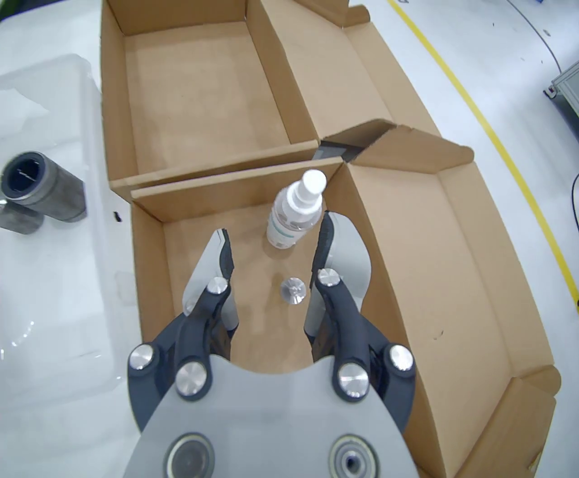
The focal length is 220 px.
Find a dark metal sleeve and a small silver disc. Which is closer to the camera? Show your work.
Dark metal sleeve: pixel (42, 187), depth ~ 18.6 cm
Small silver disc: pixel (294, 290), depth ~ 24.7 cm
Depths: 18.6 < 24.7
Closer: dark metal sleeve
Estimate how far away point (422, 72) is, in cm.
131.5
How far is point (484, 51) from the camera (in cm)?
156.9
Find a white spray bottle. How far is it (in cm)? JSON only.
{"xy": [296, 212], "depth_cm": 15.6}
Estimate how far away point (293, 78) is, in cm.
25.2
